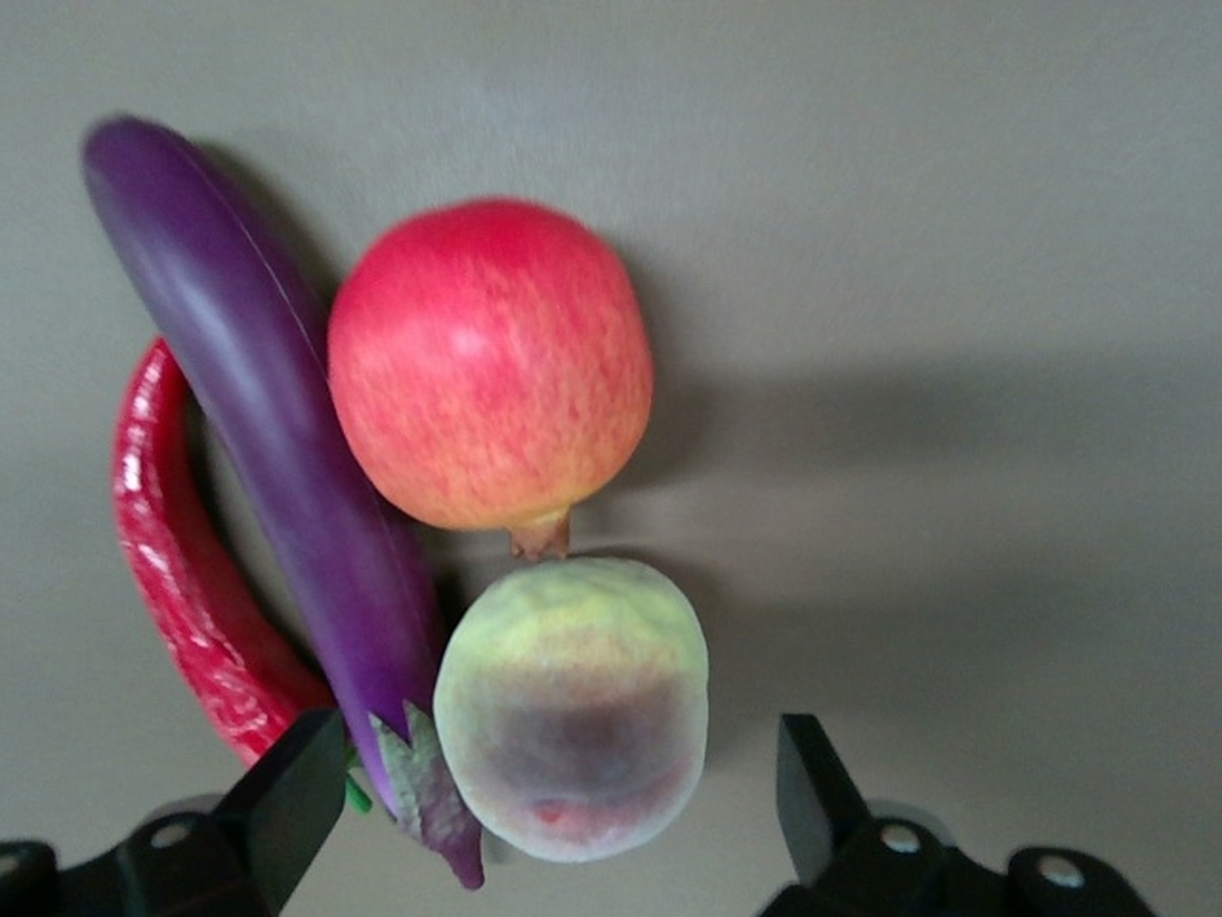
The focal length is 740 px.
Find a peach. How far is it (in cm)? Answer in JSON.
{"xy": [571, 707], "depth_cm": 16.9}
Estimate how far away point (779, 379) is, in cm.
21.0
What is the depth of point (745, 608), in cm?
22.5
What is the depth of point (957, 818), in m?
0.23
